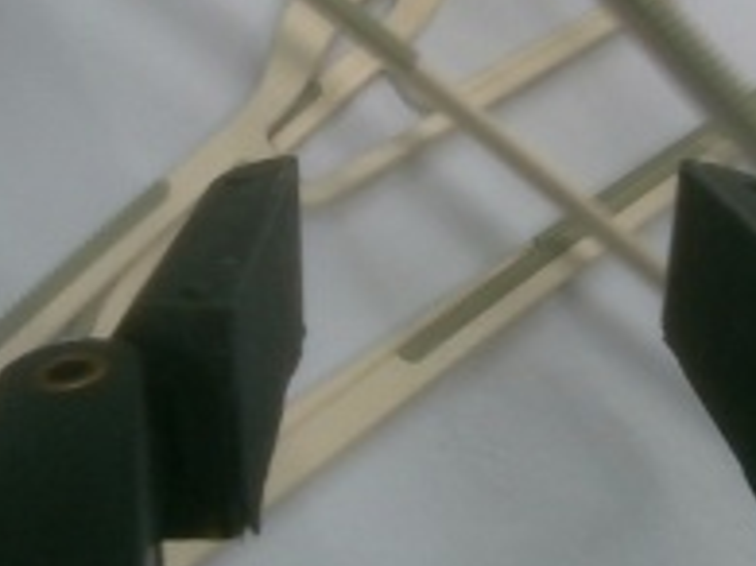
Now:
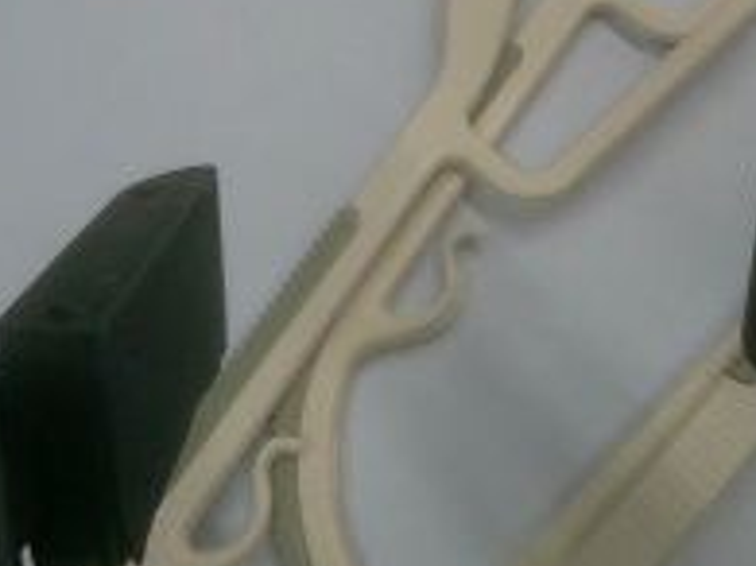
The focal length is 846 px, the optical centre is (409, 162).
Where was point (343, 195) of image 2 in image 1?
[158, 173]
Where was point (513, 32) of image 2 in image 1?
[320, 73]
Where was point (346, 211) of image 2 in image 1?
[161, 183]
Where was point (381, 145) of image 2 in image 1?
[200, 136]
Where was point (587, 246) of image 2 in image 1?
[332, 244]
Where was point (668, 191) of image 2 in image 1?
[400, 217]
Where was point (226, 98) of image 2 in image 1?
[85, 72]
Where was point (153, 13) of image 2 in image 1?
out of view
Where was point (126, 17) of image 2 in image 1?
out of view
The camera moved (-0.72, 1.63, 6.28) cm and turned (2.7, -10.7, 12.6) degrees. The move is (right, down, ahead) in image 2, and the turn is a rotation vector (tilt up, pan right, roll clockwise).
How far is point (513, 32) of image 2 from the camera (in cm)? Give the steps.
In image 1: (320, 73)
Lens distortion: small
Without the rotation = (320, 73) rotated by (-2.7, 10.7, -12.6) degrees = (464, 117)
Shift in y = 117 - 32 = 85 px
Pixels from centre = 117 - 162 = -45 px
Depth = (focal length · move down - pixels from centre · move ahead) / shift = (846 · 1.63 - (-45) · 6.28) / 85 = (1378.98 - (-282.6)) / 85 = 1661.58 / 85 = 19.5 cm
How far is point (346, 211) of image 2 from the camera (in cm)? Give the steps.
In image 1: (161, 183)
Lens distortion: small
Without the rotation = (161, 183) rotated by (-2.7, 10.7, -12.6) degrees = (338, 256)
Shift in y = 256 - 211 = 45 px
Pixels from centre = 256 - 162 = 94 px
Depth = (focal length · move down - pixels from centre · move ahead) / shift = (846 · 1.63 - 94 · 6.28) / 45 = (1378.98 - 590.32) / 45 = 788.66 / 45 = 17.5 cm
